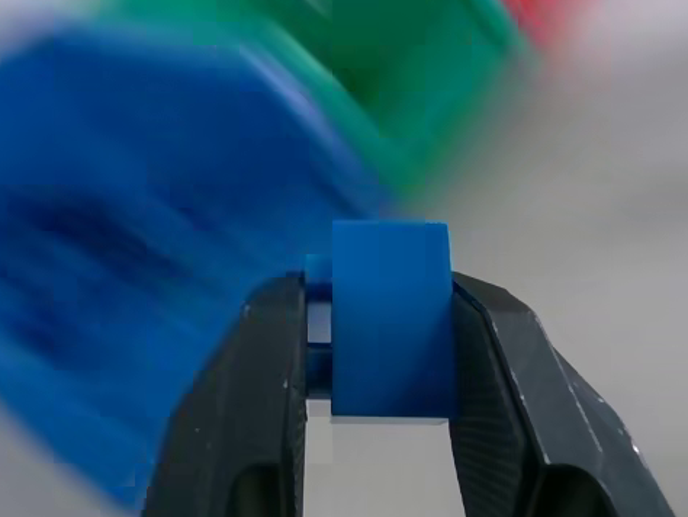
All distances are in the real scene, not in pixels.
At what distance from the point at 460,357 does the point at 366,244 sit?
22 millimetres

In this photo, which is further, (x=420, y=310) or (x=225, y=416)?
(x=420, y=310)

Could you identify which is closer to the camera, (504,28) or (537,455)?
(537,455)

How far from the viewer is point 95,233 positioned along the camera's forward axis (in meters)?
0.226

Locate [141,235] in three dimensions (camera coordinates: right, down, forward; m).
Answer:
(-0.081, -0.009, 0.226)

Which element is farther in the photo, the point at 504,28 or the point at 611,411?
the point at 504,28

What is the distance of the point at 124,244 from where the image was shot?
0.737 ft

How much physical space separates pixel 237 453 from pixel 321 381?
27mm

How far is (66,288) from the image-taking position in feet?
0.680

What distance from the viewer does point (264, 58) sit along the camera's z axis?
17.6 centimetres

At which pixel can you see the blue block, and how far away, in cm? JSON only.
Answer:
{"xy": [391, 320], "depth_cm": 8.4}

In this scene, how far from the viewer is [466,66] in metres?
0.269

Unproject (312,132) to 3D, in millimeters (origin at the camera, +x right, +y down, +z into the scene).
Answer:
(-10, -39, 178)

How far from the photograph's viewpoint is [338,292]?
0.280 feet

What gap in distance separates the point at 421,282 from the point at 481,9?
21.2cm

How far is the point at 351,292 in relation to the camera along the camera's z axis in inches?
3.36

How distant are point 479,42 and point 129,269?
0.184 meters

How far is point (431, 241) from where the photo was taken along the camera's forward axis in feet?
0.289
